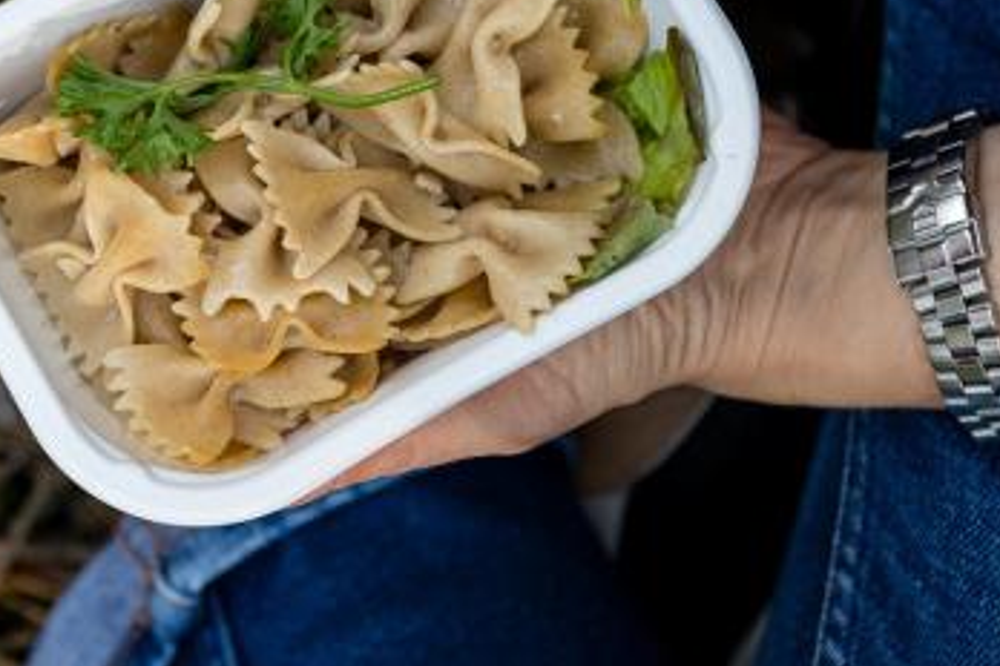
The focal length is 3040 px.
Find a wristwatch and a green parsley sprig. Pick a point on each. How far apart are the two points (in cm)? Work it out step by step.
Wristwatch: at (955, 279), depth ≈ 58.4 cm
Green parsley sprig: at (179, 101), depth ≈ 57.4 cm
Gap across the image ≈ 15.3 cm
Depth gap = 58.4 − 57.4 = 1.0 cm
Straight-line distance = √(gap across the image² + depth gap²) = √(15.3² + 1.0²) = 15.3 cm
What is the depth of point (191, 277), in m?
0.567
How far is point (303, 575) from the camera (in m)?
0.727
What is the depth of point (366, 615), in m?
0.717
